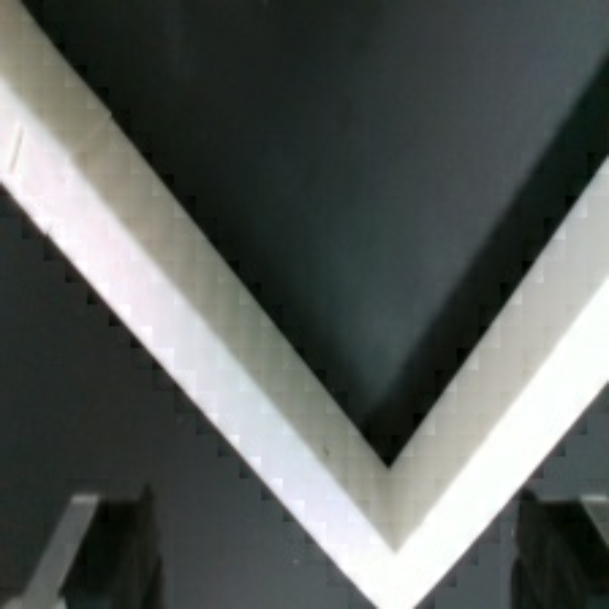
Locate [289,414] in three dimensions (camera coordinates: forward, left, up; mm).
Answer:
(169, 8, -26)

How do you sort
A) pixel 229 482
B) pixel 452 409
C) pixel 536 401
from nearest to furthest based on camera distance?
pixel 536 401 → pixel 452 409 → pixel 229 482

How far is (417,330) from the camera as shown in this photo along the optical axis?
0.596ft

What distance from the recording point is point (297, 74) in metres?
0.158

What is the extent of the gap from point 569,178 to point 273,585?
177 millimetres

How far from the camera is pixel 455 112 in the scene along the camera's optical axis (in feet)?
0.518

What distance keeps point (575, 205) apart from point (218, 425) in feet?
0.473

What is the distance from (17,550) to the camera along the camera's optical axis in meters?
0.239

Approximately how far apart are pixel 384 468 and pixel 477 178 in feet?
0.270

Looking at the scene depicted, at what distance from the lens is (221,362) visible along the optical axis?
162 mm

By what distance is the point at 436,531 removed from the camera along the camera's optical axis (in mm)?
177

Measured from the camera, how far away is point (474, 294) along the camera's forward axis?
176 mm

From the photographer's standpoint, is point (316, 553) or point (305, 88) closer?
point (305, 88)

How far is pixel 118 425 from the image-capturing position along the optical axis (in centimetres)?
21.0

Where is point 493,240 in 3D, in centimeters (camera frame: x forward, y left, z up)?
(16.9, -7.3, 1.3)

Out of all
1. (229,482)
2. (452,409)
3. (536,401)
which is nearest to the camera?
(536,401)

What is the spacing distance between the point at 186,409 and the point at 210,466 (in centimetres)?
2.2

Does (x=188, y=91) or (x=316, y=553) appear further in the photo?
(x=316, y=553)

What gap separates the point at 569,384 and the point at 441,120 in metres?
0.070

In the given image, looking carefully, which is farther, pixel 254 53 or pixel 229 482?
pixel 229 482

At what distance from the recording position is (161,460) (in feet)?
0.703

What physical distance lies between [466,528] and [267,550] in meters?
0.102

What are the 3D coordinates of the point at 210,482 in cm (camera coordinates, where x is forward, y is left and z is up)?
(21.6, 4.9, -5.2)
